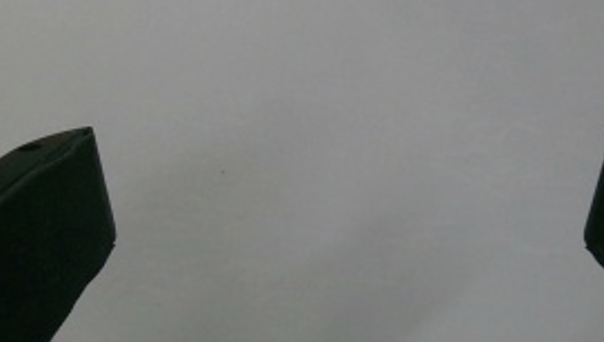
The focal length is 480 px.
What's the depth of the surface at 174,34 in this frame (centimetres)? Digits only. 26.1
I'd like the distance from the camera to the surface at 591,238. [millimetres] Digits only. 87
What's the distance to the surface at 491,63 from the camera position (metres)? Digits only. 0.252
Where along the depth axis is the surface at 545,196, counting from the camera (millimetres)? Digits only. 205
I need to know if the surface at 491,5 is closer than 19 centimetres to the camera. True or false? False
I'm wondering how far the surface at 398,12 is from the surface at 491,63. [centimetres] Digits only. 6.1
